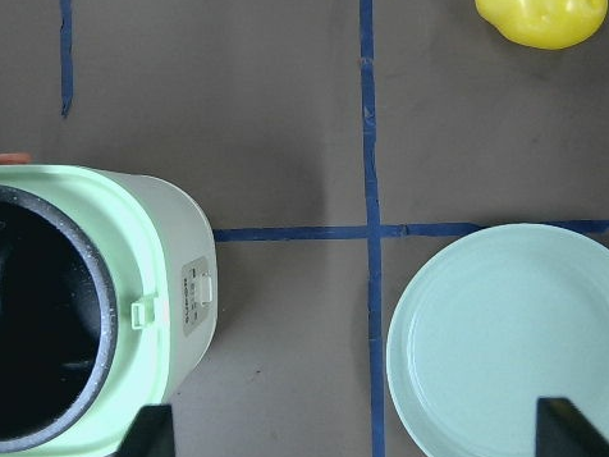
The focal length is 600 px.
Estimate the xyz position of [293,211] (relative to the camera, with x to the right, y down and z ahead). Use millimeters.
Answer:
(-9, -13, 474)

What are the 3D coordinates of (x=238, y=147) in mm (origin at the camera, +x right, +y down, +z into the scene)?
(-53, -65, 475)

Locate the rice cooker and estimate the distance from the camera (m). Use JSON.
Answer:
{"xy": [184, 263], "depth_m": 0.361}

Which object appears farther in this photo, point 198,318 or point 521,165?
point 521,165

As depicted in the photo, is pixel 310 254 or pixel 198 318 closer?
pixel 198 318

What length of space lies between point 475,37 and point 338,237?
0.188 metres

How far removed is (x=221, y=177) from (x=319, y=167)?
0.079 metres

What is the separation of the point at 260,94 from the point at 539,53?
21.8 centimetres

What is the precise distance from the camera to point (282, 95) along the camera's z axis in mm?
469

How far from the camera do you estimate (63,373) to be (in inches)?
16.28

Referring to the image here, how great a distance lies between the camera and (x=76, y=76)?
0.484m

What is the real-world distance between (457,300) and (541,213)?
9.4cm

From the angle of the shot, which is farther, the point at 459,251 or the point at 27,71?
the point at 27,71

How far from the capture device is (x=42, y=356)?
0.426 m

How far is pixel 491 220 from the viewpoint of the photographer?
1.510 ft

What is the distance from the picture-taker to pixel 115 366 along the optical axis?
32.4 centimetres

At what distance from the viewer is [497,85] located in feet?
1.486

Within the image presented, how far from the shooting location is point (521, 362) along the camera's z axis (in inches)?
18.05
